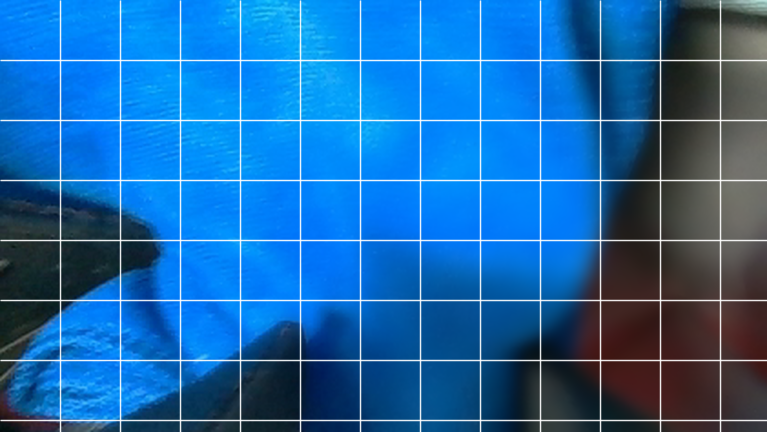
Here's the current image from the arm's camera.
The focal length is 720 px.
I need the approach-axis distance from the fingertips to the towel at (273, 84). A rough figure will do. 2cm.
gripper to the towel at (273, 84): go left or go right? Left, judging by the image.
